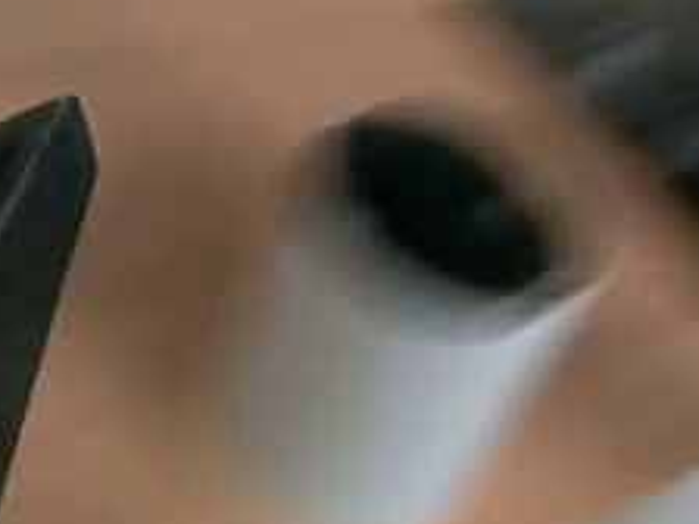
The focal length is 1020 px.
[INFO] measured depth of pixel <606, 23>: 118.0 cm.
[INFO] pixel <675, 17> depth (from camera): 125.5 cm.
[INFO] distance camera to pixel <282, 481>: 53.6 cm.
[INFO] deeper object, pixel <54, 26> vs pixel <195, 453>: Pixel <54, 26>.
